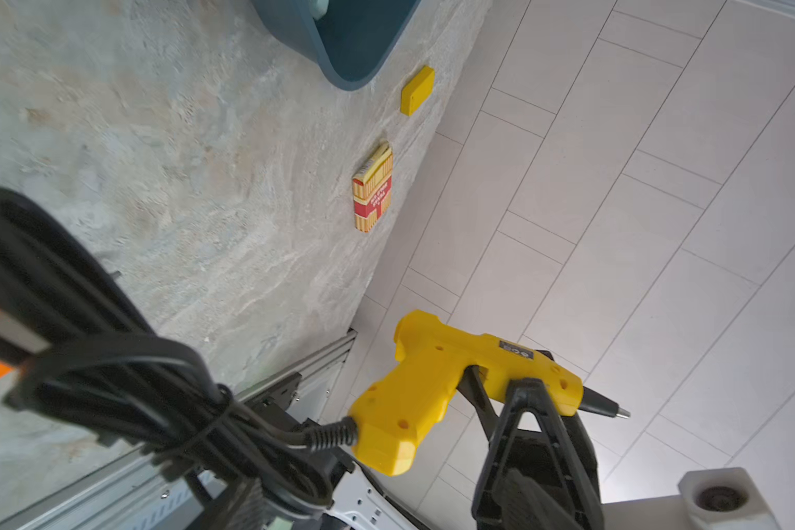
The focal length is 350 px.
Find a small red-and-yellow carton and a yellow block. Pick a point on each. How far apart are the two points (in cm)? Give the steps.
Small red-and-yellow carton: pixel (371, 181), depth ≈ 43.5 cm
Yellow block: pixel (416, 92), depth ≈ 43.4 cm
Difference in the image plane ≈ 11.8 cm
Depth difference = 43.5 - 43.4 = 0.1 cm
Straight-line distance = sqrt(difference in the image plane^2 + depth difference^2) = sqrt(11.8^2 + 0.1^2) = 11.8 cm
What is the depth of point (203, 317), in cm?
31.3
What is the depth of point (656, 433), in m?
0.62
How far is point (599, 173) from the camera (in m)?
0.59
